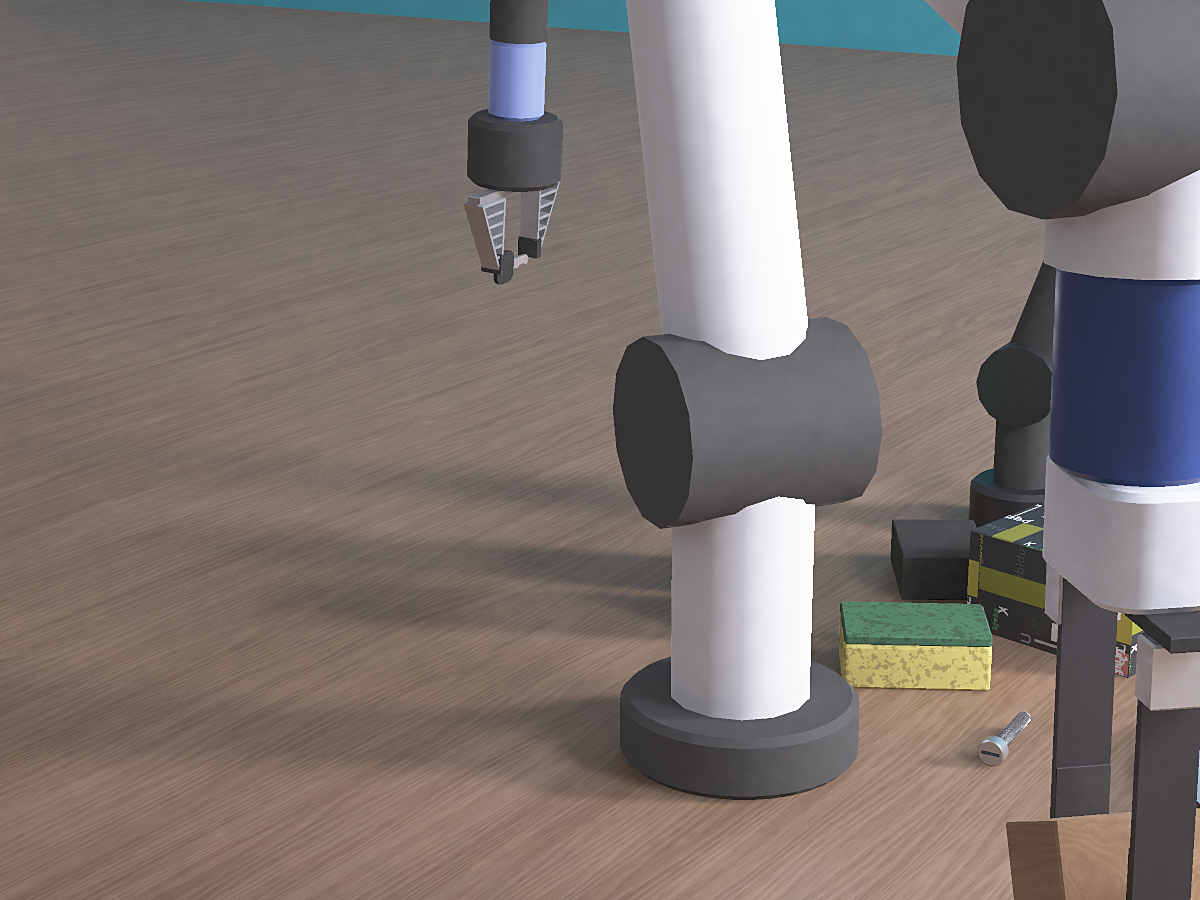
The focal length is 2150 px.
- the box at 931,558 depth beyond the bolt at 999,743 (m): 0.2
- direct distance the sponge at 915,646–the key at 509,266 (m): 0.6
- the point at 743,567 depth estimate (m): 1.1
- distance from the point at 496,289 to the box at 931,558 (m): 1.0
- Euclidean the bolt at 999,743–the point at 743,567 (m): 0.2
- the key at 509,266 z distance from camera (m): 1.7
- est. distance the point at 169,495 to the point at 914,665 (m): 0.6
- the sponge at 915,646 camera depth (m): 1.2
